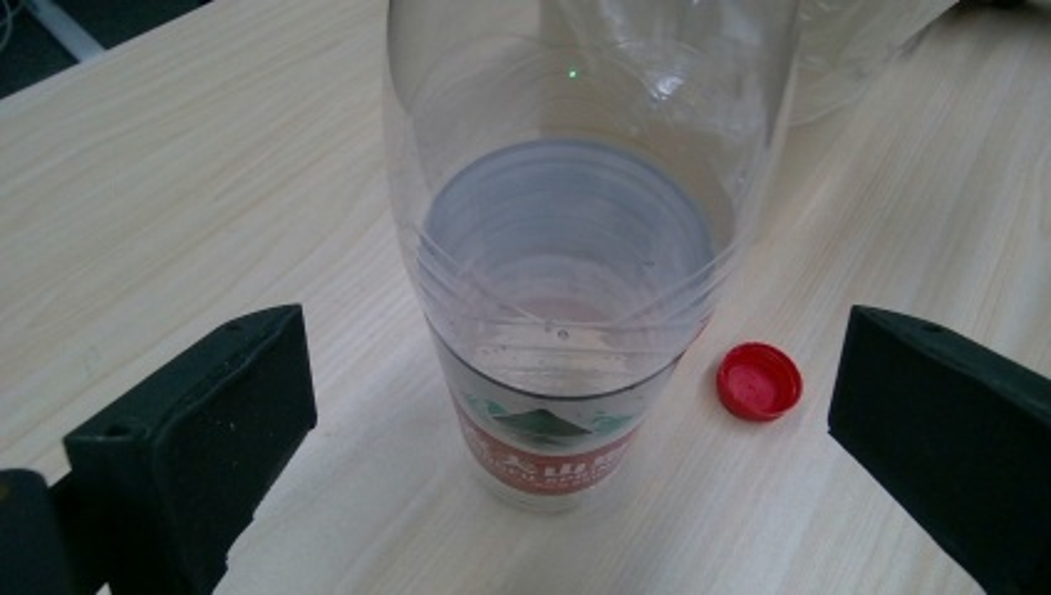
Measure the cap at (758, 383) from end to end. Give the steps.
Physical span: about 3.5 cm
Endpoints: (717, 383), (801, 383)
Span in pixels = 801 - 717 = 84 px
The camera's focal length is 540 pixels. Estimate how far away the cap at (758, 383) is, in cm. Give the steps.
Depth = focal length * physical span / span in pixels = 540 * 3.5 / 84 = 22.5 cm
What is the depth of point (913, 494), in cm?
7.8
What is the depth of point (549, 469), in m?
0.145
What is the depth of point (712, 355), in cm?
24.1
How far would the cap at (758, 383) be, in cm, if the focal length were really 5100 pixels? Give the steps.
Depth = focal length * physical span / span in pixels = 5100 * 3.5 / 84 = 212.5 cm
